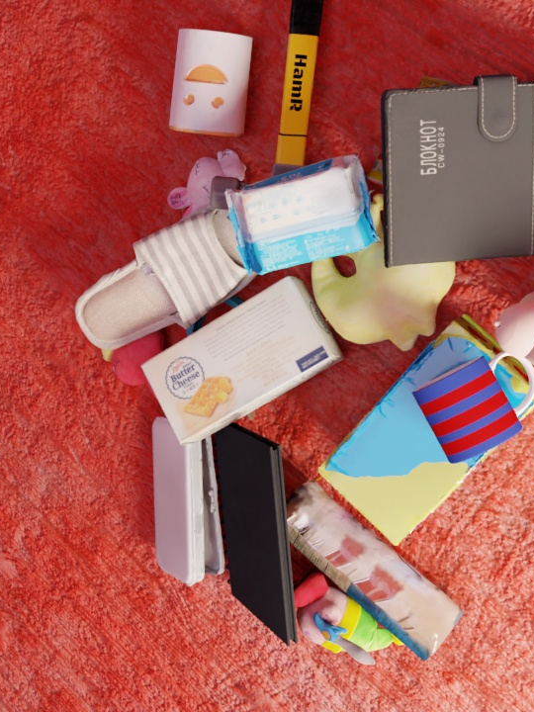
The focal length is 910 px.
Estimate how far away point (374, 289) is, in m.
0.917
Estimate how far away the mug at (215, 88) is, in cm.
98.5
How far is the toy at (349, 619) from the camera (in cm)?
104.3
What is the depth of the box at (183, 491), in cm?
113.4
